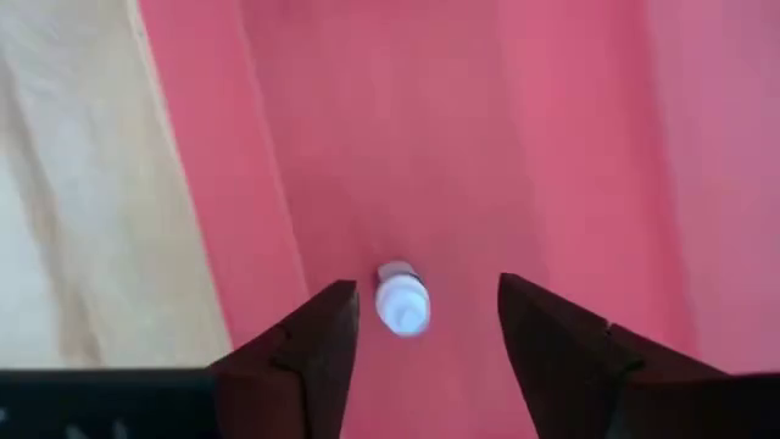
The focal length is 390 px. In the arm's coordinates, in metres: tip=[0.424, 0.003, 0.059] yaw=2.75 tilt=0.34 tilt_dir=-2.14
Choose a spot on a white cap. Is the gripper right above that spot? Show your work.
White cap: at (402, 294)
Where the gripper would land: (421, 276)
Offset right in the picture ~ -0.006 m
Offset up in the picture ~ -0.006 m
Picture right, in the arm's axes = (cos(yaw), sin(yaw)) = (cos(2.75), sin(2.75)) = (-0.924, 0.382)
Picture up, in the arm's axes = (-sin(yaw), cos(yaw)) = (-0.382, -0.924)
Move = offset right * picture right + offset up * picture up = -0.006 * (-0.924, 0.382) + (-0.006) * (-0.382, -0.924) = (0.008, 0.003) m
New position = tip + move = (0.424, 0.003) + (0.008, 0.003) = (0.432, 0.006) m
Length of the move = sqrt(0.008**2 + 0.003**2) = 0.009 m
Lined up (within 0.02 m)? 0.009 < 0.02, so yes
